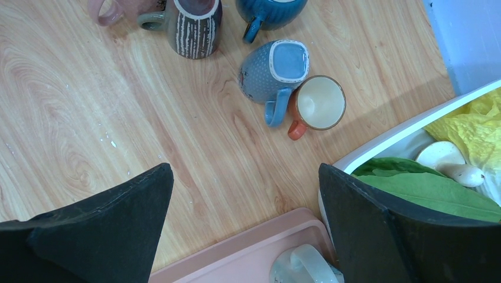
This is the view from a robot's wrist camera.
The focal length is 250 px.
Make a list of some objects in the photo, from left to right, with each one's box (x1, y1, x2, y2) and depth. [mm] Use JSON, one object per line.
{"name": "black striped mug", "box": [137, 0, 223, 59], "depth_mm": 237}
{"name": "pink tray", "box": [149, 208, 337, 283], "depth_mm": 324}
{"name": "blue mug", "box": [238, 40, 310, 127], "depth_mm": 254}
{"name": "orange white mug", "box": [288, 75, 346, 140], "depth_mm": 298}
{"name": "white bin", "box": [318, 80, 501, 235], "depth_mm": 388}
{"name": "green leafy vegetable", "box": [352, 157, 447, 177], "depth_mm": 321}
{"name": "green leafy vegetable", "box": [357, 173, 501, 222], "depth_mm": 305}
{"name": "white mushroom", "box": [415, 141, 484, 187], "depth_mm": 356}
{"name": "yellow napa cabbage", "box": [425, 88, 501, 205], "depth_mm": 307}

